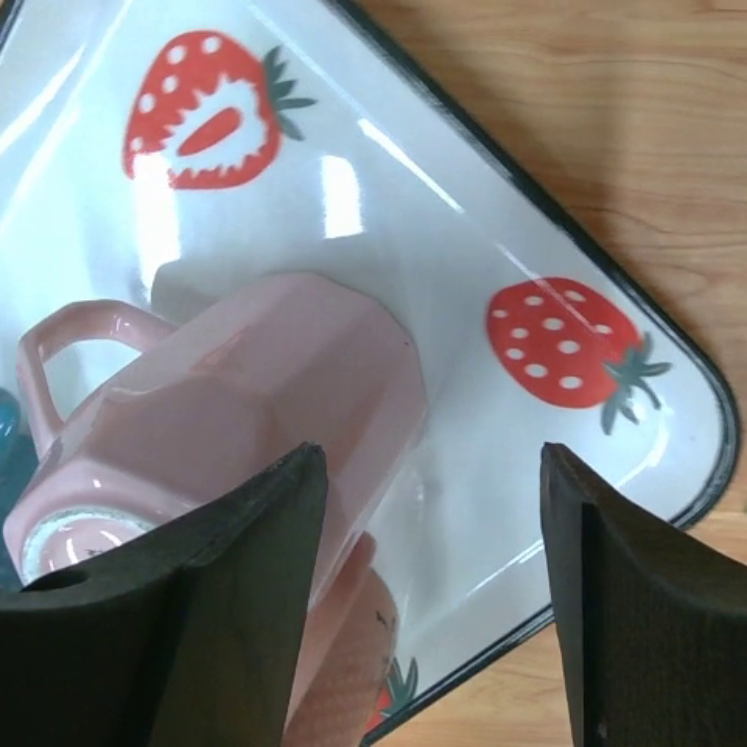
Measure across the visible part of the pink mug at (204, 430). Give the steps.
Real span ~ 10.5 cm
Endpoints: (28, 415), (405, 448)
Span in the image = sqrt((405 - 28)**2 + (448 - 415)**2) = 378 px
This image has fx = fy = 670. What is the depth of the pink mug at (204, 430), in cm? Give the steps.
Depth = focal length * real span / span in the image = 670 * 10.5 / 378 = 18.6 cm
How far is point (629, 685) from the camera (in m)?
0.072
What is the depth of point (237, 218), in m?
0.223
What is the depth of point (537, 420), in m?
0.233
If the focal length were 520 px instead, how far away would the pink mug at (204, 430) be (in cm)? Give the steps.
Depth = focal length * real span / span in the image = 520 * 10.5 / 378 = 14.4 cm
